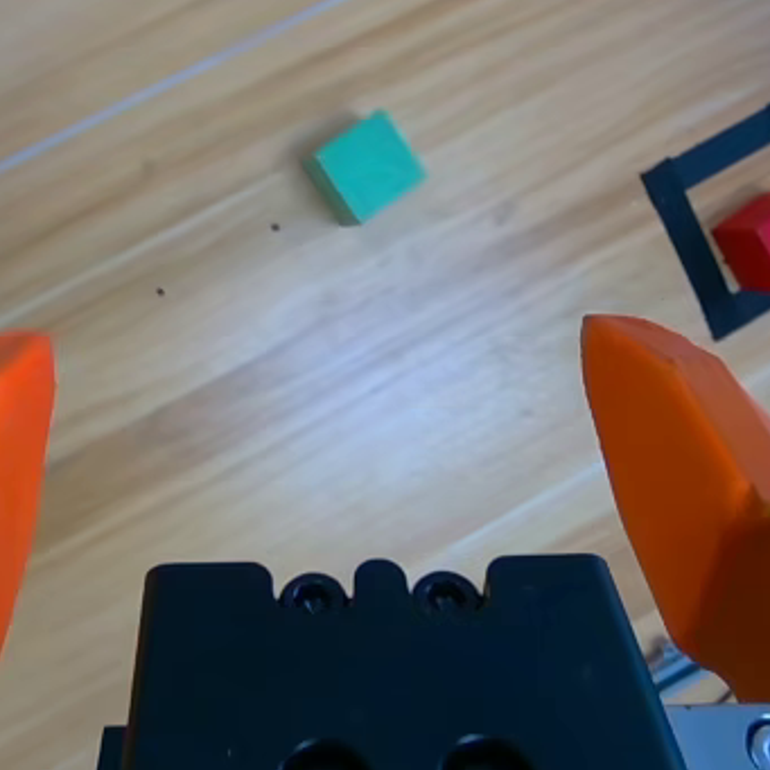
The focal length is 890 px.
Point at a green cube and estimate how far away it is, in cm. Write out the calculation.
Pixel: (364, 170)
Endpoints: (325, 195), (406, 141)
Size in the image = sqrt((406 - 325)^2 + (195 - 141)^2) = 97 px
Physical size: about 4.5 cm
Depth = focal length * physical size / size in the image = 890 * 4.5 / 97 = 41.3 cm
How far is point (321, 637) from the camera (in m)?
0.074
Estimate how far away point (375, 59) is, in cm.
45.7
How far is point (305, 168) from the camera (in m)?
0.456
